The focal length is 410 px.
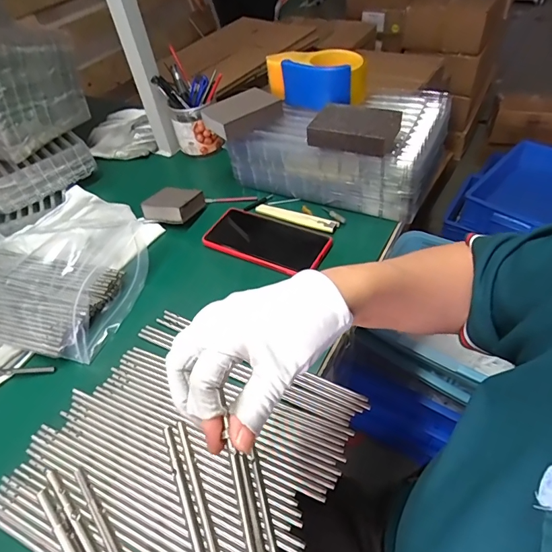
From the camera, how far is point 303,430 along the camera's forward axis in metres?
0.37

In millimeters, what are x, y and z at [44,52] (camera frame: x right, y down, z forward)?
(-341, -329, 604)

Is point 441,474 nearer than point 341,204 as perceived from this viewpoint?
Yes

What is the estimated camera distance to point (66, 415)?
414mm

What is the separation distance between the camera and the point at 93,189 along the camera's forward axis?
2.359 feet

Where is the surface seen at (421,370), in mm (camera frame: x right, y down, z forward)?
(274, 178, 771)

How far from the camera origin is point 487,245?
33.9cm

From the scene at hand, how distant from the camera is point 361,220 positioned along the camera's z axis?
56.8 cm

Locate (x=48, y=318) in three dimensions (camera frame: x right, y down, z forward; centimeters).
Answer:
(-26.1, 4.8, 47.1)

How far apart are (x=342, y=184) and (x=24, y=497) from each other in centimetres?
48.2

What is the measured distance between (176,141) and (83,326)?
39.7 cm

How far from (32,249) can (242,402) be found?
48.6 centimetres

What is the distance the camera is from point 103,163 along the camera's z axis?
0.73 m

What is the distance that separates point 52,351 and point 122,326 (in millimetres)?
76

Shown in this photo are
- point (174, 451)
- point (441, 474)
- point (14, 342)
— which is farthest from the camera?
point (14, 342)

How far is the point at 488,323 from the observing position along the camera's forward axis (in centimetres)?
31.5

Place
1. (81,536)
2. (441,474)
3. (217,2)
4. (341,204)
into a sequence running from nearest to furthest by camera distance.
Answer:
(81,536)
(441,474)
(341,204)
(217,2)

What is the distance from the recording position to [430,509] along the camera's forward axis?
24.8 cm

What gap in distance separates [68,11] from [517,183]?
68.11 inches

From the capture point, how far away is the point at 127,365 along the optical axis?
1.464 ft

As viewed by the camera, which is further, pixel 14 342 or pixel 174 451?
pixel 14 342

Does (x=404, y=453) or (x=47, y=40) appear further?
(x=404, y=453)

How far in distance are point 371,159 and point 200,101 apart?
345 mm
